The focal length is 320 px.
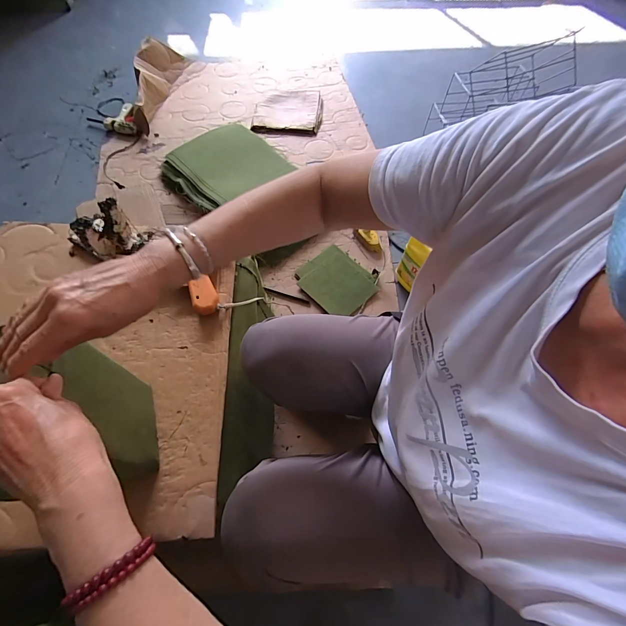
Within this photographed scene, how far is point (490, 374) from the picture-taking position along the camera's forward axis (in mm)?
258

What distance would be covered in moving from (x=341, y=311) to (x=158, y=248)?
0.716 meters

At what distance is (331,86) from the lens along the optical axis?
148.1 centimetres

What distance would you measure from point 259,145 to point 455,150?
44.77 inches

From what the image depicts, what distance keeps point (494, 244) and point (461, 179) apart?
60 millimetres

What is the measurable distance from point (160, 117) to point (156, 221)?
604 millimetres

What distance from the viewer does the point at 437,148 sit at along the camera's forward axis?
0.895 ft

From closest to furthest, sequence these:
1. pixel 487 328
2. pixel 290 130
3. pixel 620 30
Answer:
1. pixel 487 328
2. pixel 290 130
3. pixel 620 30

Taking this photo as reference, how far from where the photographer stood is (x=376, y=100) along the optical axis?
146.4cm

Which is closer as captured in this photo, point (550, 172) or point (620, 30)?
point (550, 172)

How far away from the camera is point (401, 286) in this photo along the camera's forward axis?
102.6 centimetres

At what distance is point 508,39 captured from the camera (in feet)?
6.154

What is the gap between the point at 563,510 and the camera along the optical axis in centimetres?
18.1

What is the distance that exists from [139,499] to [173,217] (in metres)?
0.915

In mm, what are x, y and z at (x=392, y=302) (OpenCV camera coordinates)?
(250, -32, 1004)

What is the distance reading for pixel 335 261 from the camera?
40.99 inches

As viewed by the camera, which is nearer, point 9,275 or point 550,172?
point 550,172

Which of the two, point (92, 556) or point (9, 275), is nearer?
point (92, 556)

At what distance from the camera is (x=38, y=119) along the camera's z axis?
4.436ft

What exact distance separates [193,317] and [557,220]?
55.2 cm

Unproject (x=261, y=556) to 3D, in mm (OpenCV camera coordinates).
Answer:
(-54, 254, 334)

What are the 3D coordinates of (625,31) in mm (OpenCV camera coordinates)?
(1663, -1501, 1704)

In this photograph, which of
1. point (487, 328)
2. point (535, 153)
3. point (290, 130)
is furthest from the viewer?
point (290, 130)
